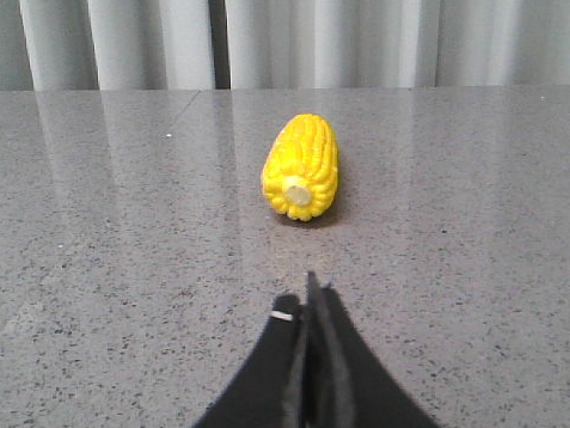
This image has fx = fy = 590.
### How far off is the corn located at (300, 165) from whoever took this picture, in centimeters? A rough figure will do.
Roughly 38 cm.

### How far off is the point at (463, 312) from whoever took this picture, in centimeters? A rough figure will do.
Roughly 30 cm.

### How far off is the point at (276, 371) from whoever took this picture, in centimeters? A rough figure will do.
Roughly 9 cm.

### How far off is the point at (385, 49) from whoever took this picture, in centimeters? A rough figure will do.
Roughly 73 cm.

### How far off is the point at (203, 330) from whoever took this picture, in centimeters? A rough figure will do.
Roughly 29 cm.

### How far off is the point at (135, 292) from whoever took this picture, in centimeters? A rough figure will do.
Roughly 33 cm.

